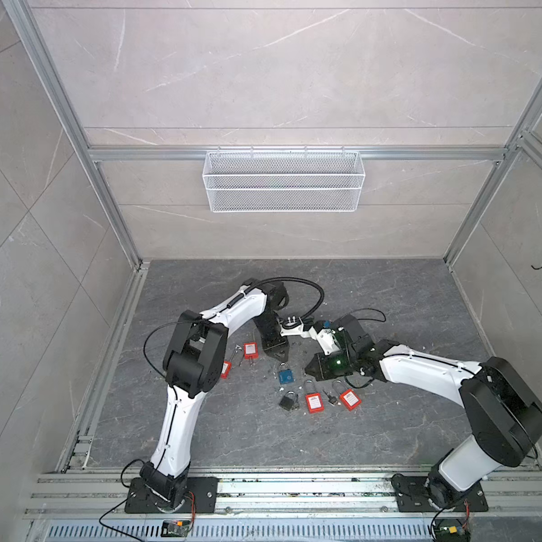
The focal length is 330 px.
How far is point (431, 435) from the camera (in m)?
0.845
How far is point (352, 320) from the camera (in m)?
0.727
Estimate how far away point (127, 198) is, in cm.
107.3
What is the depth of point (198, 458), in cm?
80.5
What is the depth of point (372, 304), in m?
1.112
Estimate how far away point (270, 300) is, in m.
0.768
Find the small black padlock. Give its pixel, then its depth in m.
(287, 401), 0.892 m
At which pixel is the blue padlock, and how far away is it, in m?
(286, 376), 0.930 m
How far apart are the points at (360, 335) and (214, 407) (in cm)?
44.4
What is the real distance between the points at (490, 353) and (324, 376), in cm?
62.2
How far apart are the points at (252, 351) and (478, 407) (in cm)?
62.3
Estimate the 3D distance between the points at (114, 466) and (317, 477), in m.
0.489
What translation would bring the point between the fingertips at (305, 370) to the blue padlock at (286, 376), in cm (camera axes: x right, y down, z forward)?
-4.9, 2.6, 4.4
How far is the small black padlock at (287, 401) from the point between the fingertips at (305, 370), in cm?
9.8
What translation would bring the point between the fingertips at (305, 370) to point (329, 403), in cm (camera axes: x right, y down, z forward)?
6.6, 9.0, 0.3
